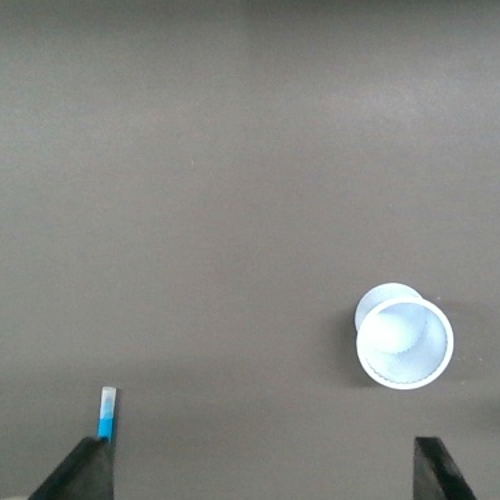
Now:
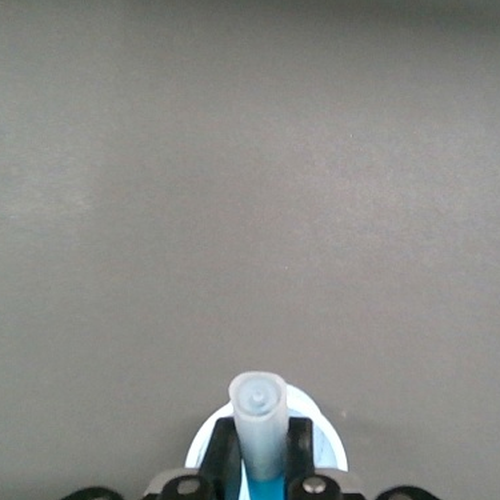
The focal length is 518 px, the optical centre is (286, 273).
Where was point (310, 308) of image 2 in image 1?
[408, 230]
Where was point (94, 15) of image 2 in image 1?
[225, 31]
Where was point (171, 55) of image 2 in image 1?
[287, 54]
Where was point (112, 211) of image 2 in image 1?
[264, 180]
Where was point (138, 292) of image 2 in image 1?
[290, 234]
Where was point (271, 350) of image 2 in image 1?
[385, 261]
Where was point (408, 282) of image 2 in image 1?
[477, 203]
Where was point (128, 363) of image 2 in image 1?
[291, 281]
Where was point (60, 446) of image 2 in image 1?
[255, 338]
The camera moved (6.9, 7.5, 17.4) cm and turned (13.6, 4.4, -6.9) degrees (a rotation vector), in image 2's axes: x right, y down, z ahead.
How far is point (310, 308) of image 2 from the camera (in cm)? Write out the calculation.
Match in image 1: (408, 230)
Lens distortion: small
Corrected for the turn = (408, 230) rotated by (-13.6, -4.4, 6.9) degrees = (365, 366)
Parallax in y = 366 − 308 = 58 px
Pixels from centre = 366 − 273 = 93 px
Depth = (focal length × move down − pixels from centre × move ahead) ÷ parallax = (518 × 7.5 − 93 × 17.4) ÷ 58 = (3885 − 1618.2) ÷ 58 = 2266.8 ÷ 58 = 39.1 cm
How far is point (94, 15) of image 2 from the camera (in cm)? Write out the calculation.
Match in image 1: (225, 31)
Lens distortion: small
Corrected for the turn = (225, 31) rotated by (-13.6, -4.4, 6.9) degrees = (211, 159)
Parallax in y = 159 − 15 = 144 px
Pixels from centre = 159 − 273 = -114 px
Depth = (focal length × move down − pixels from centre × move ahead) ÷ parallax = (518 × 7.5 − (-114) × 17.4) ÷ 144 = (3885 − (-1983.6)) ÷ 144 = 5868.6 ÷ 144 = 40.8 cm
